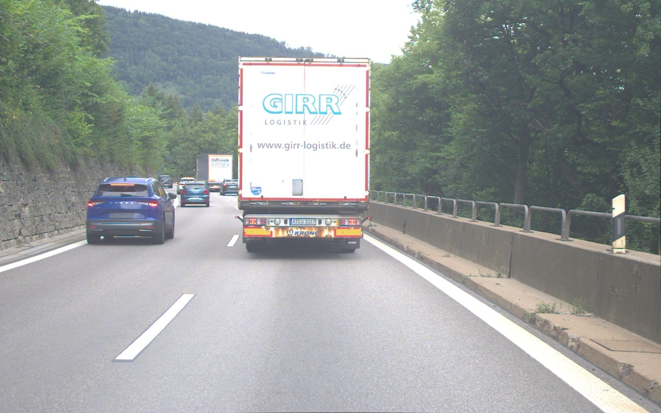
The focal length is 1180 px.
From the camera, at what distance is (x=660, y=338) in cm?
1070

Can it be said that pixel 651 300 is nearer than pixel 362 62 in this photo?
Yes

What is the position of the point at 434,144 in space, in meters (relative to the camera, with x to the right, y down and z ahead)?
(5.46, -2.96, 60.46)

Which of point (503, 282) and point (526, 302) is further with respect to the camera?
point (503, 282)

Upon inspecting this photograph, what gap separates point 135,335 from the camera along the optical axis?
460 inches

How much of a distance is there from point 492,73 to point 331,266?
70.0ft

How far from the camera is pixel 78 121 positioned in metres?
36.3

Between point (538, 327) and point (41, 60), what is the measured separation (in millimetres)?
22095

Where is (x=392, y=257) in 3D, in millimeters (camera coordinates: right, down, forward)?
(1324, 1128, 24381)

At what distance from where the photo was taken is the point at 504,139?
47652mm

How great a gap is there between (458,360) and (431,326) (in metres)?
2.48

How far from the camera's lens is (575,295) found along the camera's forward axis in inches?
559

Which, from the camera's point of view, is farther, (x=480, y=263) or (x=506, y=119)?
(x=506, y=119)

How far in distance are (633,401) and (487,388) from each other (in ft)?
3.58

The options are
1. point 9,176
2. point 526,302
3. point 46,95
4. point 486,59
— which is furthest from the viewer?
point 486,59

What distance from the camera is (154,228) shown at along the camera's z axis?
26950mm

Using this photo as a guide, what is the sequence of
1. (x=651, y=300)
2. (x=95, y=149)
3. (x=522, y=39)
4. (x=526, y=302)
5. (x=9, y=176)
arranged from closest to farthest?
(x=651, y=300) → (x=526, y=302) → (x=9, y=176) → (x=95, y=149) → (x=522, y=39)

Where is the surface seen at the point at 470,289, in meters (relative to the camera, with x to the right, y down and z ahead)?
(2.07, 1.27, 17.17)

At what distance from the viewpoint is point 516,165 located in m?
46.8

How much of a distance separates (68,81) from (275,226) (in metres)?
14.6

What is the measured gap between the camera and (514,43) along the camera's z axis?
43437mm

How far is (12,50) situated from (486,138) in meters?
24.6

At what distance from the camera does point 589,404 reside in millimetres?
8376
